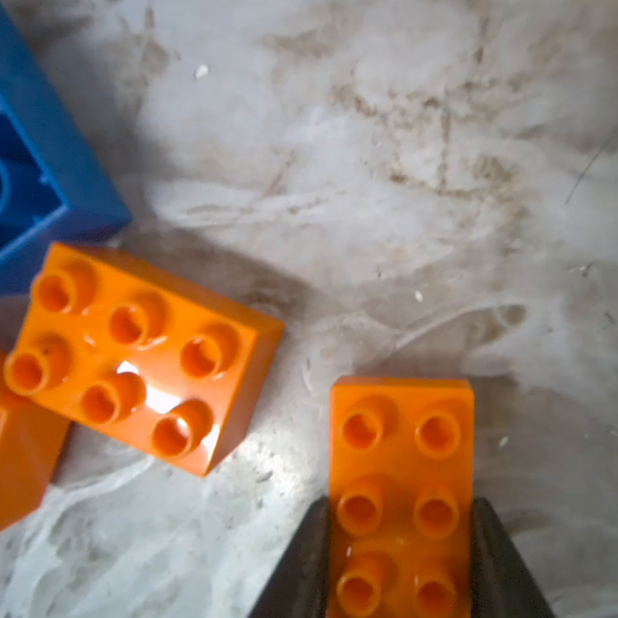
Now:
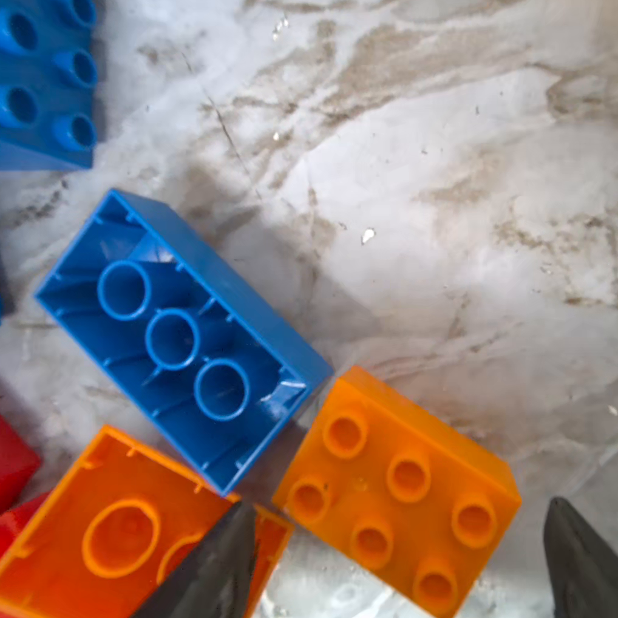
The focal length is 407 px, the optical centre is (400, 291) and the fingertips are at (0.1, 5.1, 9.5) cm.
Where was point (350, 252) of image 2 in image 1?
[180, 85]
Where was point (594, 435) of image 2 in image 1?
[396, 318]
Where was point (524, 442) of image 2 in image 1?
[326, 314]
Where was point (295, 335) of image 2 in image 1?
[91, 159]
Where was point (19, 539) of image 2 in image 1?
out of view
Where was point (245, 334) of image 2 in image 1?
[15, 133]
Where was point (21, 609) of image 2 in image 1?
out of view
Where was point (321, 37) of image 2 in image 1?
out of view
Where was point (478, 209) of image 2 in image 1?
[319, 65]
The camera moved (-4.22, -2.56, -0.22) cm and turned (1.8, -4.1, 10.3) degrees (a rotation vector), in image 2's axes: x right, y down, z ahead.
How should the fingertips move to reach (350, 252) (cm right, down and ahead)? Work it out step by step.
Same point in image 1: (180, 85)
Lens distortion: small
Corrected for the turn = (180, 85) rotated by (-1.8, 4.1, -10.3) degrees = (189, 146)
Parallax in x = 189 - 350 = -161 px
Pixels from centre = 189 - 400 = -211 px
Depth = (focal length * move right - pixels from centre * move ahead) / parallax = (407 * (-4.22) - (-211) * (-0.22)) / (-161) = (-1717.54 - 46.42) / (-161) = -1763.96 / (-161) = 11.0 cm
Right of the camera = (x - centre x) * depth / focal length = (350 - 400) * 11.0 / 407 = -1.4 cm
Down from the camera = (y - centre y) * depth / focal length = (252 - 291) * 11.0 / 407 = -1.1 cm
Offset = (right, down, depth) - fingertips = (-1.4, -1.1, 11.0) - (0.1, 5.1, 9.5) = (-1.5, -6.2, 1.5) cm
Would closing now pinch that exact spot? no
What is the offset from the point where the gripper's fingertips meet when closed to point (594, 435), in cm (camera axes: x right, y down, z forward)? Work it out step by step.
Same point in image 1: (396, 318)
Lens distortion: small
Corrected for the turn = (396, 318) rotated by (-1.8, 4.1, -10.3) degrees = (431, 329)
Parallax in x = 431 - 594 = -163 px
Pixels from centre = 431 - 400 = 31 px
Depth = (focal length * move right - pixels from centre * move ahead) / parallax = (407 * (-4.22) - 31 * (-0.22)) / (-163) = (-1717.54 - (-6.82)) / (-163) = -1710.72 / (-163) = 10.5 cm
Right of the camera ~ 5.0 cm
Down from the camera ~ 3.5 cm
Offset = (right, down, depth) - fingertips = (5.0, 3.5, 10.5) - (0.1, 5.1, 9.5) = (4.9, -1.6, 1.0) cm
Would closing now pinch that exact spot? no
